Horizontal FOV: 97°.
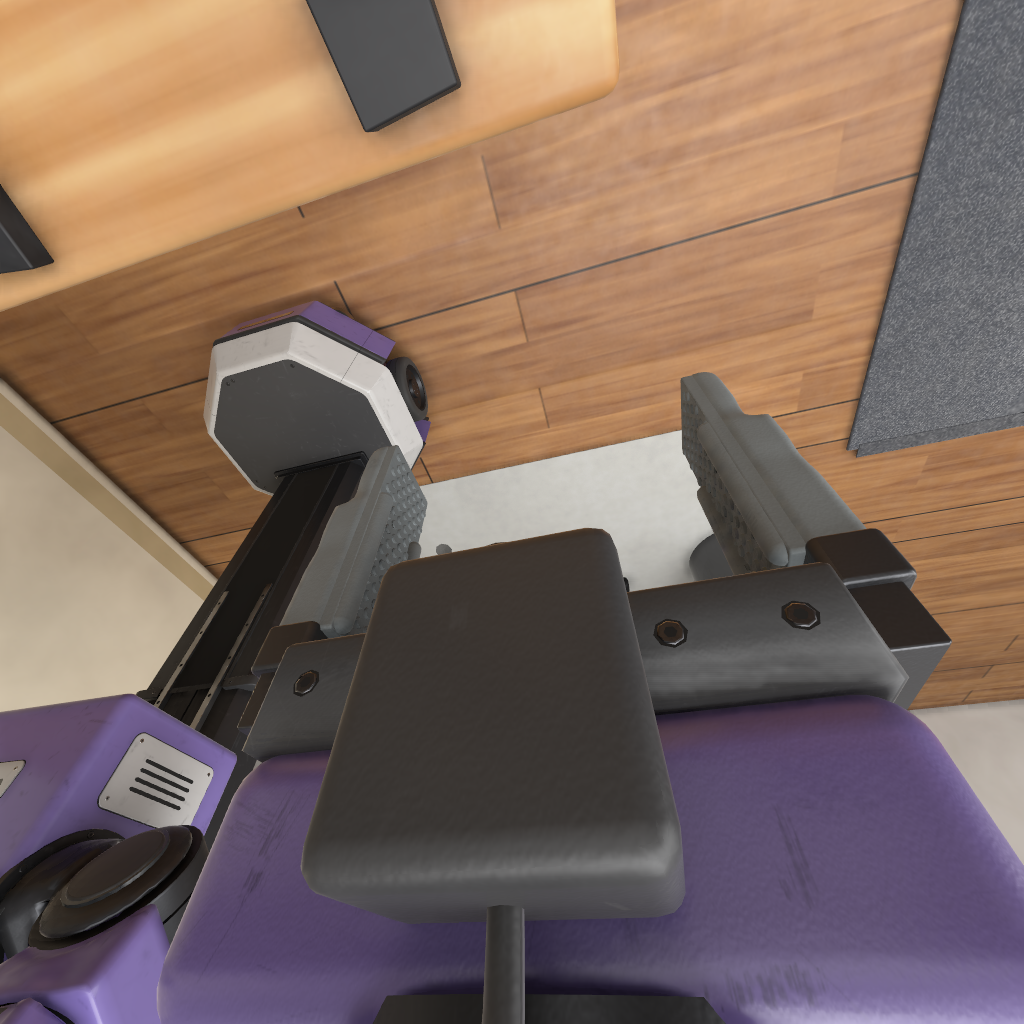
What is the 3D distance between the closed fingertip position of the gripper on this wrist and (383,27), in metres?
0.281

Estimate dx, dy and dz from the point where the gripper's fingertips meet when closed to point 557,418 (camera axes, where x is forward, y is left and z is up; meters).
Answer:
(1.139, -0.122, 0.248)

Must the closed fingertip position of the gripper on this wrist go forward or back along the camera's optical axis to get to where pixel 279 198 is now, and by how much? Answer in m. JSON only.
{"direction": "forward", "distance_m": 0.173}

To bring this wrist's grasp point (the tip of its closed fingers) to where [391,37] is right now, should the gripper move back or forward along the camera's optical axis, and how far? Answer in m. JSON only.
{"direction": "forward", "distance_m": 0.099}

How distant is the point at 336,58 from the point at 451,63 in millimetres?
67

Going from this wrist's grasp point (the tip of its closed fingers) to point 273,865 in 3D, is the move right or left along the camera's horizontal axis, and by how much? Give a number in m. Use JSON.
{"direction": "left", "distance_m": 0.040}

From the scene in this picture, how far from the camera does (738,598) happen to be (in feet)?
0.221

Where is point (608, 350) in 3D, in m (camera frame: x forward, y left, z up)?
(1.162, -0.251, 0.420)

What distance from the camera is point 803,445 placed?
1.347 metres

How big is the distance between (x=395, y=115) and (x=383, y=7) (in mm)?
45

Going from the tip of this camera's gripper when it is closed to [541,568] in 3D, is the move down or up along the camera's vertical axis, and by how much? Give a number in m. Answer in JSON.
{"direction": "down", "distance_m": 0.030}

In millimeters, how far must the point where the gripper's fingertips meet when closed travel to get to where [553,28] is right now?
294

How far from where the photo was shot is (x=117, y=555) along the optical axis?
1.415m

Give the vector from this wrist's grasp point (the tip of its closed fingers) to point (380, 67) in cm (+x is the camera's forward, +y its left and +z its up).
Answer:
(10.7, 8.7, 23.9)

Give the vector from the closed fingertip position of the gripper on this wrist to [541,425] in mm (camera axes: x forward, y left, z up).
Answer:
(1154, -77, 231)

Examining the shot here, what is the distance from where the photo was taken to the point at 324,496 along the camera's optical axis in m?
0.987

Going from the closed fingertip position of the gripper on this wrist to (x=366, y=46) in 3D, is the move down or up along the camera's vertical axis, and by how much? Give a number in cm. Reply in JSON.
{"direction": "up", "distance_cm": 24.5}

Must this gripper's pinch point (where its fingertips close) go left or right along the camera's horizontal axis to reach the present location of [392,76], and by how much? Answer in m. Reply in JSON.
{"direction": "left", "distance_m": 0.081}

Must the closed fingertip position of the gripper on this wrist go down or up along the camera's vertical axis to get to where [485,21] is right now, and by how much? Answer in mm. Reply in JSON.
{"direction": "up", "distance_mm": 273}

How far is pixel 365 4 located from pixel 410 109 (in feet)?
0.153
